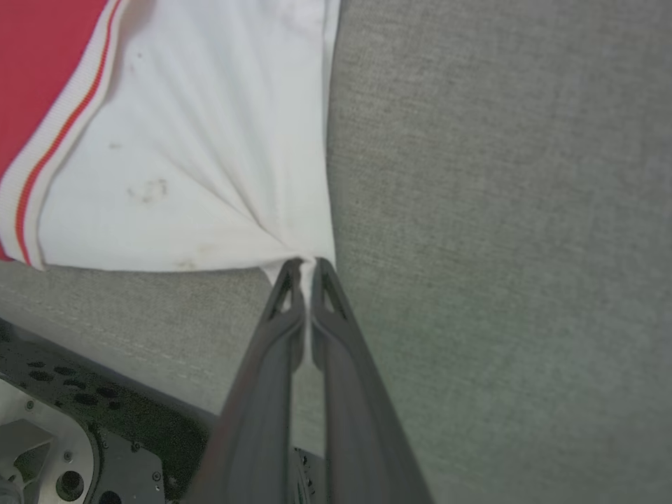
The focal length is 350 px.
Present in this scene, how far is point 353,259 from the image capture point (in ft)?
0.44

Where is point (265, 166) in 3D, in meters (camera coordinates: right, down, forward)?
(-0.028, -0.034, 0.131)

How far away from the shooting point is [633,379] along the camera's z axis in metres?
0.13

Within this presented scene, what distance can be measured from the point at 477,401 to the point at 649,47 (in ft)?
0.47

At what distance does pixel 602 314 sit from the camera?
0.425ft

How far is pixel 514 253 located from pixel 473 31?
0.08m

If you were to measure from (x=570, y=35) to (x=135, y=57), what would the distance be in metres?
0.17

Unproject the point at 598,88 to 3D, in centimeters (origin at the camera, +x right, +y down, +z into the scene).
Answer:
(9.3, -5.8, 12.6)

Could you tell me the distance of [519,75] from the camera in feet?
0.42

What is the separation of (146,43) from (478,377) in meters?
0.19

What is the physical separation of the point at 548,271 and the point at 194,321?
0.14 m

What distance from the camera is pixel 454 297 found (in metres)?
0.13

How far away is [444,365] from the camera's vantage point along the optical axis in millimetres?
133

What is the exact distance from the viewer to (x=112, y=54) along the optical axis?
0.14 m

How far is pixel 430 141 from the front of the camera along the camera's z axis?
13.2cm

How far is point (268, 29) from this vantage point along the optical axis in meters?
0.13

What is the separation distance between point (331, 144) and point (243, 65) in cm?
4.7

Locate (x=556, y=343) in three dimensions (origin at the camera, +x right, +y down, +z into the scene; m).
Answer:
(0.080, 0.033, 0.131)
